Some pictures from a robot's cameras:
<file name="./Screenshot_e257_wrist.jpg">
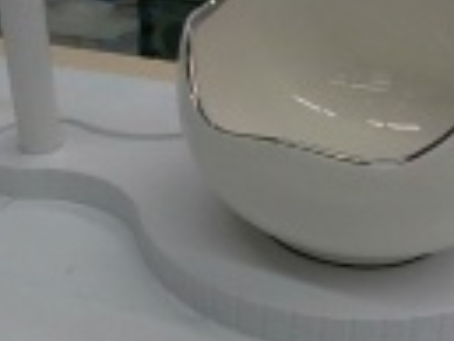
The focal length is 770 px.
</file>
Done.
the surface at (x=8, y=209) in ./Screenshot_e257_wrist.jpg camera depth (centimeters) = 33.9
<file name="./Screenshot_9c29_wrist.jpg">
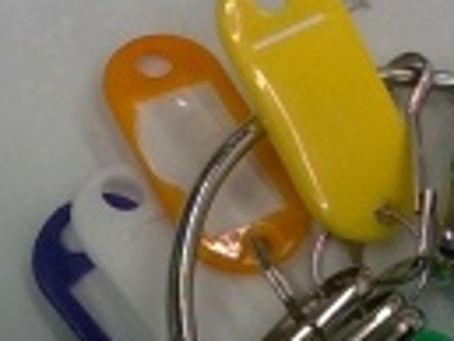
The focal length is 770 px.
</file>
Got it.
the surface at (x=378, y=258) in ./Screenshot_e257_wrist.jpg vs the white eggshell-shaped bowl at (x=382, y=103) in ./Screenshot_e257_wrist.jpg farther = white eggshell-shaped bowl at (x=382, y=103) in ./Screenshot_e257_wrist.jpg
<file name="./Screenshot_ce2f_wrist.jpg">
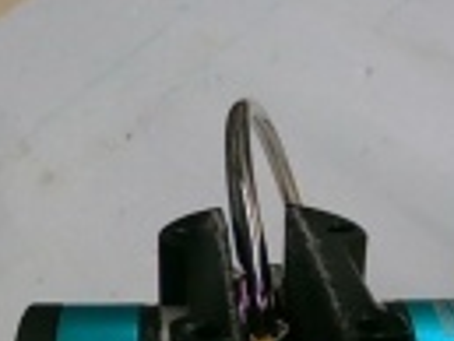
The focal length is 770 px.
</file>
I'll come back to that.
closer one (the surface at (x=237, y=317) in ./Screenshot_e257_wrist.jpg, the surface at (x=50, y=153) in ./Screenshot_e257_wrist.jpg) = surface at (x=237, y=317) in ./Screenshot_e257_wrist.jpg
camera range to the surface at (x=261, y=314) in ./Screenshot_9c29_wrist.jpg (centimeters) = 11.8
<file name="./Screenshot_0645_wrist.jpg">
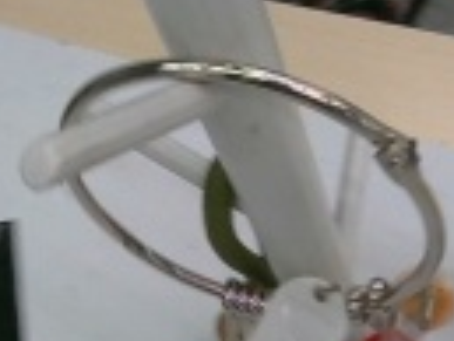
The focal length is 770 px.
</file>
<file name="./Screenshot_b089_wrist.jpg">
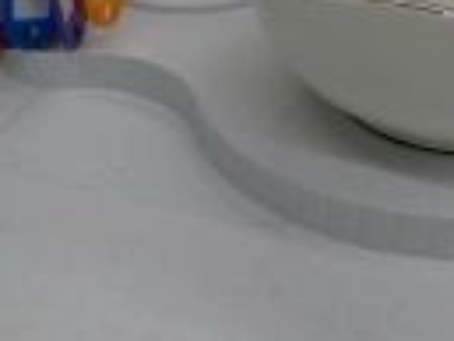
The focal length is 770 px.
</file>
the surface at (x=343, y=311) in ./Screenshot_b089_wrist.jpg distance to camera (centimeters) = 20.7
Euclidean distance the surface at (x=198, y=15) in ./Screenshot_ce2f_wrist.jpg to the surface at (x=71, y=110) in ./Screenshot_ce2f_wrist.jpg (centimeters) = 10.7
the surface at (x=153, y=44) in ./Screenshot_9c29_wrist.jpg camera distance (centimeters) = 14.0
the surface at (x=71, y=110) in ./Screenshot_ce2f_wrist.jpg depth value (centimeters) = 49.5
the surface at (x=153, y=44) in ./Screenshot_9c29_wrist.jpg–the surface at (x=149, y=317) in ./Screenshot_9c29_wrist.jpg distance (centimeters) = 5.0
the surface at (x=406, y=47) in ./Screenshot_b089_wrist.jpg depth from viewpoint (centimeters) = 19.5
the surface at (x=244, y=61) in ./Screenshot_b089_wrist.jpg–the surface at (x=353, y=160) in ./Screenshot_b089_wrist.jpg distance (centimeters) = 6.9
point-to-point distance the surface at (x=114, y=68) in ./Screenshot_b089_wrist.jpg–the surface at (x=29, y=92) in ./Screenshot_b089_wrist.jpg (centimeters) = 3.6
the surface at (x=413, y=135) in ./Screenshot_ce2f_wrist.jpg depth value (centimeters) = 40.8
